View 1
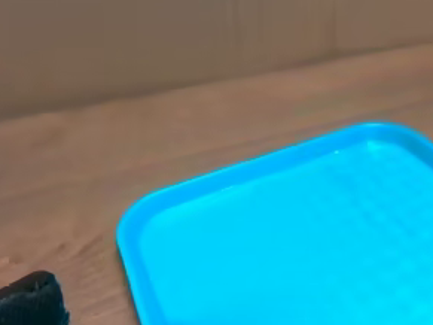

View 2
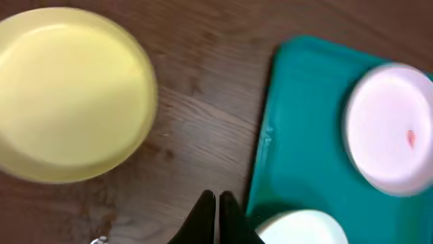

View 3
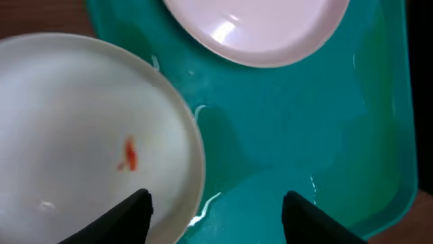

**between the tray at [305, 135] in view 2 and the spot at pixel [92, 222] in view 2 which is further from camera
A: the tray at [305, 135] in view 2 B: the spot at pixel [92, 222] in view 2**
A

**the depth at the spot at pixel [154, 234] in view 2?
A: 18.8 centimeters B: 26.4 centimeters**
B

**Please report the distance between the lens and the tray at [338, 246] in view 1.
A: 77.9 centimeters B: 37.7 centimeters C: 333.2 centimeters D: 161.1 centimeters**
B

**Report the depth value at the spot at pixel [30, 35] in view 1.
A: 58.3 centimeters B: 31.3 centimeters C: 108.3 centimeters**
A

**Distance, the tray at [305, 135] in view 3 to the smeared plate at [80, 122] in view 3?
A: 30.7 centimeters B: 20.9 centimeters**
B

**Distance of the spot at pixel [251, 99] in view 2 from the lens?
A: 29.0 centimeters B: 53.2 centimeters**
A

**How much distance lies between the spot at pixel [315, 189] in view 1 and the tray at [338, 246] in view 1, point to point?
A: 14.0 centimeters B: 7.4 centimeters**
B

